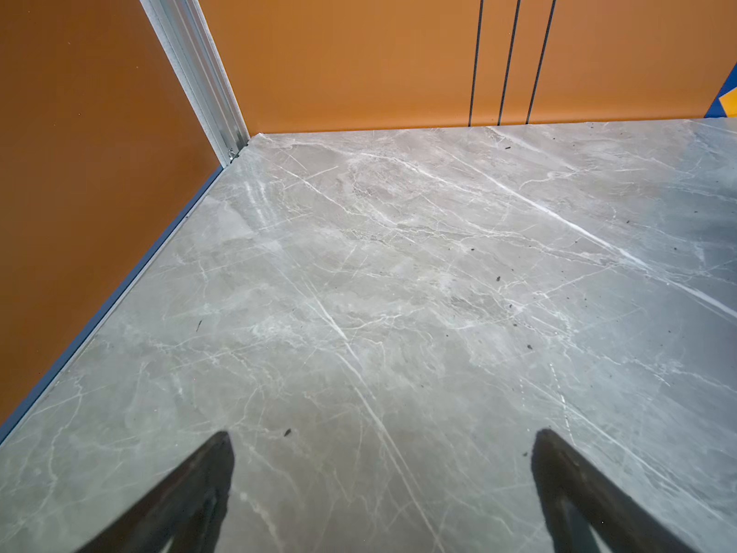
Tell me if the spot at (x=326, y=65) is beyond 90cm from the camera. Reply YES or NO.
NO.

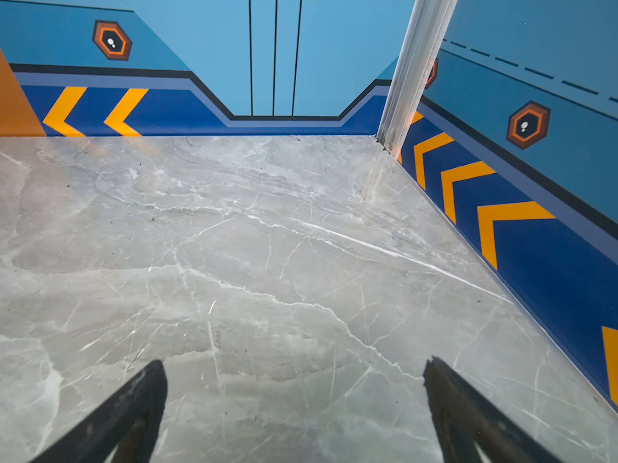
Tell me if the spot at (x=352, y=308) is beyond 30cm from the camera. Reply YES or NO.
NO.

